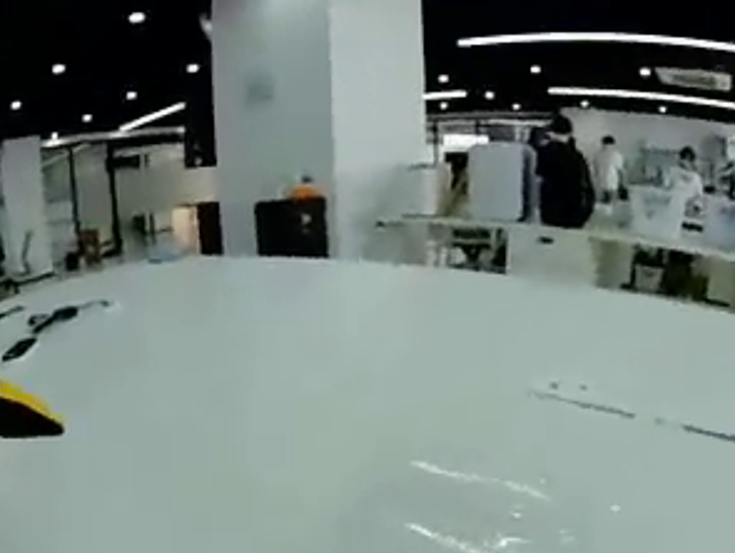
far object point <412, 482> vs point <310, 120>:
Point <310, 120>
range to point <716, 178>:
4.87 meters
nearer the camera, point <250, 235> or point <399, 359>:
Point <399, 359>
